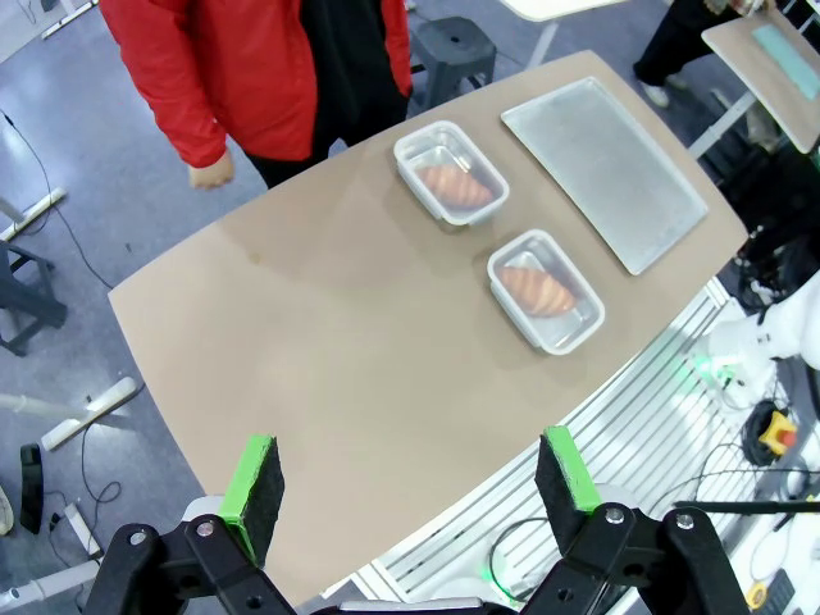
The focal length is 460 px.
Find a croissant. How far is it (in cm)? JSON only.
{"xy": [536, 291], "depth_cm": 71.5}
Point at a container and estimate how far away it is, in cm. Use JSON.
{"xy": [533, 250], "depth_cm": 75.6}
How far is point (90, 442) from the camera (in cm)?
137.2
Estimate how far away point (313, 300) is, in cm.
71.3
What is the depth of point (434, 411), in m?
0.687
